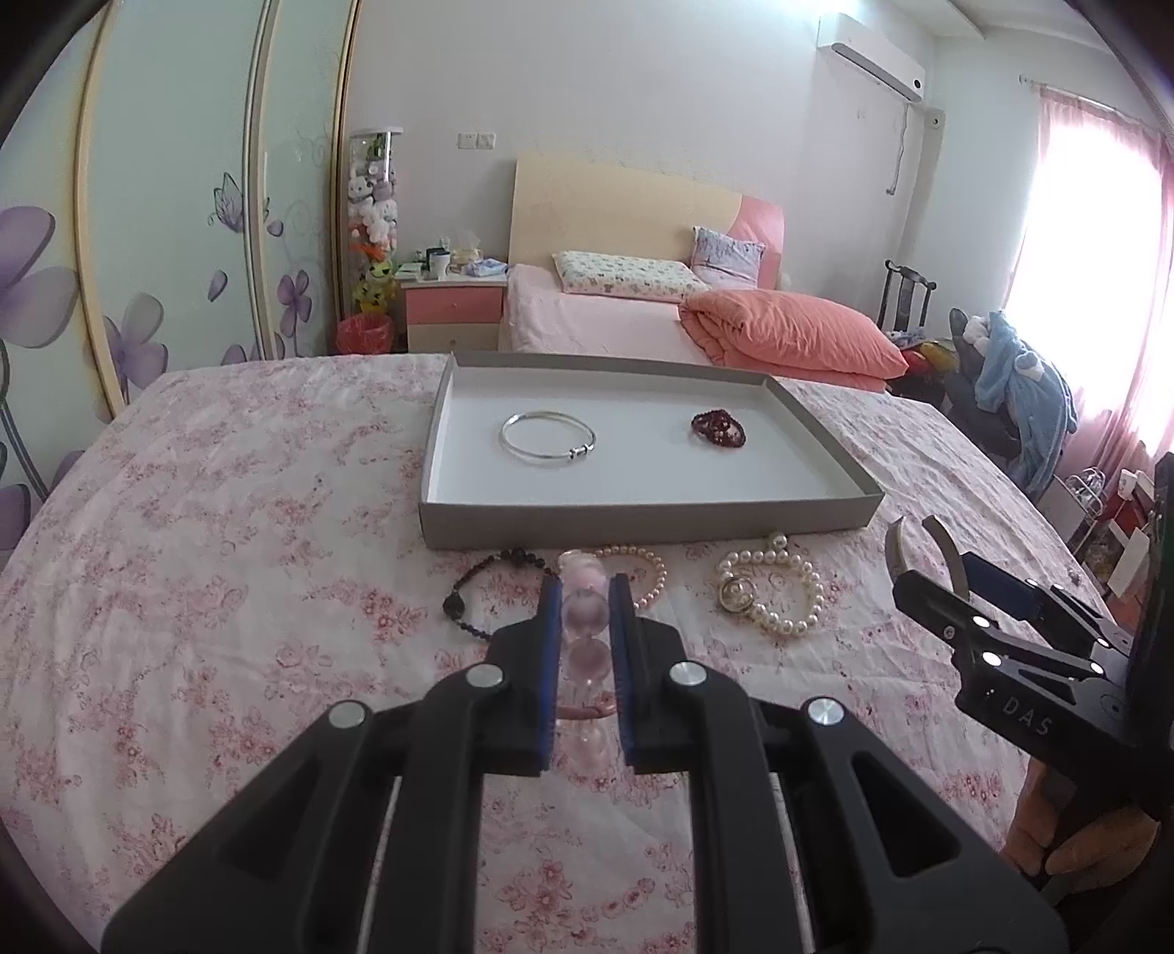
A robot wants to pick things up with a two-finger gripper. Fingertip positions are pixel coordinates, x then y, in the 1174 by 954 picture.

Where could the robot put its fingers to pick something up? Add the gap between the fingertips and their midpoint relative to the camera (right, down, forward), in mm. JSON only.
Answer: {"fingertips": [[700, 411], [734, 455]], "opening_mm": 71, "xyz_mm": [116, -42, 389]}

